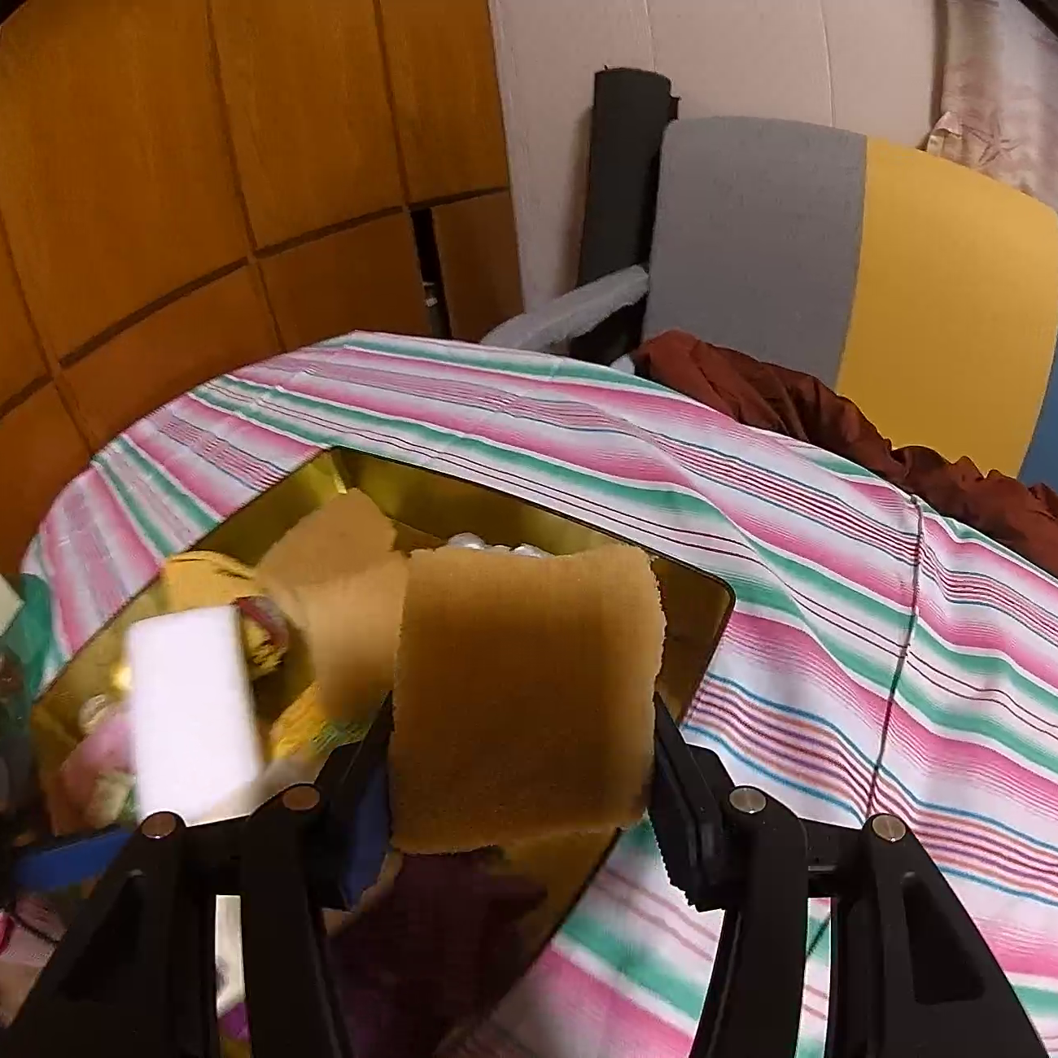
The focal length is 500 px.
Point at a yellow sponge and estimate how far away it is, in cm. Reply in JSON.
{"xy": [526, 662], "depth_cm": 10.1}
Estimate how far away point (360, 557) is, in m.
0.254
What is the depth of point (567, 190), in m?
0.986
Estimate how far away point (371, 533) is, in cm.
26.4
